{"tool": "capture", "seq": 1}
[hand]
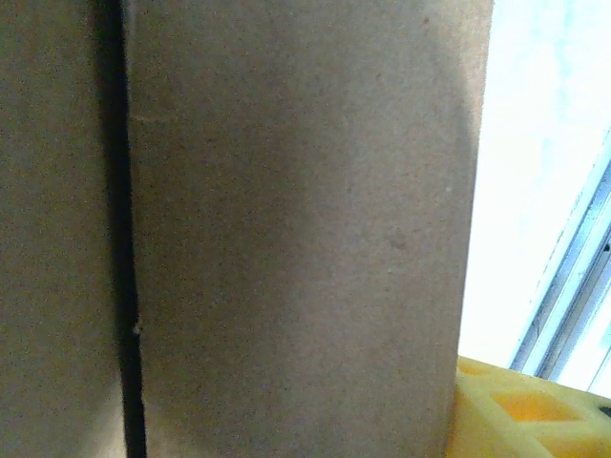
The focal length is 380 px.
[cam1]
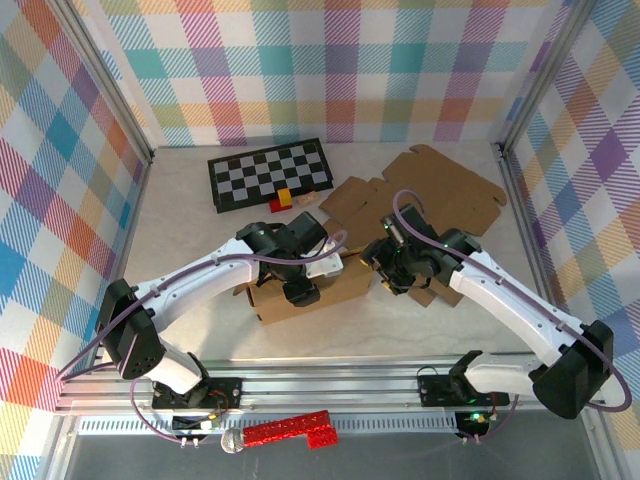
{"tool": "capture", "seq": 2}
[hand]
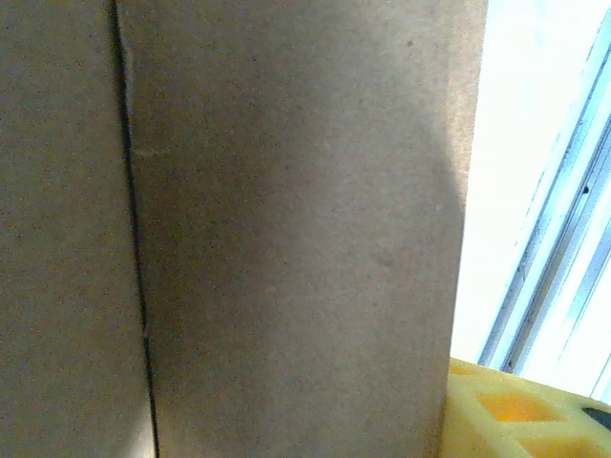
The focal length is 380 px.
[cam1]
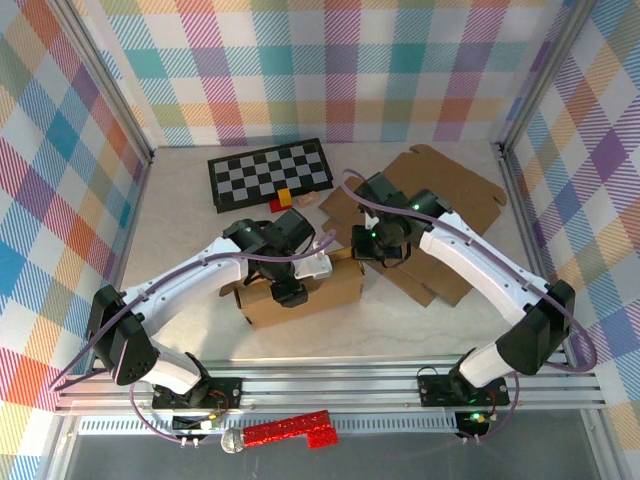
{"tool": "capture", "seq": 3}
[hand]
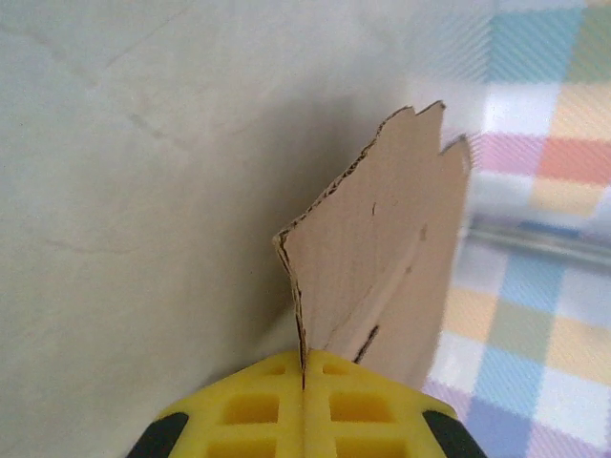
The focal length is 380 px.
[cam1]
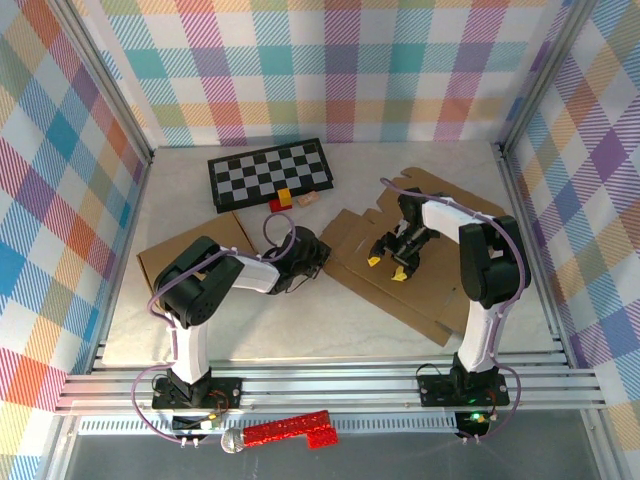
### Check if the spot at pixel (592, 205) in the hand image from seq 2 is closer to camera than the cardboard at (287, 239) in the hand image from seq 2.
no

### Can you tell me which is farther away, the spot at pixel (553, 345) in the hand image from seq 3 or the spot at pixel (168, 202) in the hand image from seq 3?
spot at pixel (553, 345) in the hand image from seq 3

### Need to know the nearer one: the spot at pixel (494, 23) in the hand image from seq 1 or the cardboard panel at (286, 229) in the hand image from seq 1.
cardboard panel at (286, 229) in the hand image from seq 1

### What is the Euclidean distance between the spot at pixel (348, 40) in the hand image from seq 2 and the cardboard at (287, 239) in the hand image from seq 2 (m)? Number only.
0.027

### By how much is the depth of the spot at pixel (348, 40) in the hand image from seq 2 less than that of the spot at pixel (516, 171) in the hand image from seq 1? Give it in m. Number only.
0.159

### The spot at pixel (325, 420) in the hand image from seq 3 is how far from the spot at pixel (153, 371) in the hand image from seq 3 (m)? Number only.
0.050

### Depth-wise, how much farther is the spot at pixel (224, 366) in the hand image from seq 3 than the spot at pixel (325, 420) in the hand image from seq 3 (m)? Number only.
0.055

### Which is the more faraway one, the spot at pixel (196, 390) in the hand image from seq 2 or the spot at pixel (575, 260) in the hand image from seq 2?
spot at pixel (575, 260) in the hand image from seq 2

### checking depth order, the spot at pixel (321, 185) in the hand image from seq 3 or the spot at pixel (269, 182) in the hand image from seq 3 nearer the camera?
spot at pixel (269, 182) in the hand image from seq 3

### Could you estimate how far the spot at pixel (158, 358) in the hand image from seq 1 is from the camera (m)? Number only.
0.057

